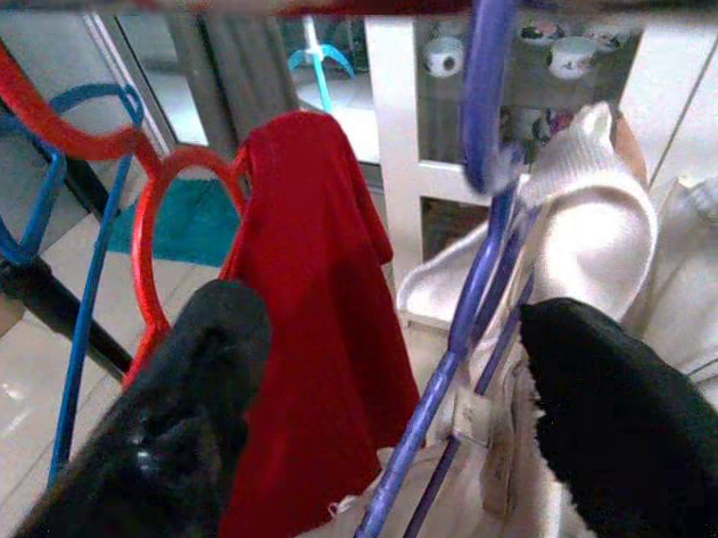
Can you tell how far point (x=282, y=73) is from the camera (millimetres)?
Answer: Roughly 971 millimetres
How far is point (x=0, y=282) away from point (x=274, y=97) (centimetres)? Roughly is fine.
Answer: Roughly 80 centimetres
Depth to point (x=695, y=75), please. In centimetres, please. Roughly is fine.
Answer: Roughly 47 centimetres
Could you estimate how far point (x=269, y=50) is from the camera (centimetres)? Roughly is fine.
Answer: Roughly 93 centimetres
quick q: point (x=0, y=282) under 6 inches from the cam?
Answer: No
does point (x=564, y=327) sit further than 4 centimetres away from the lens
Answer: Yes
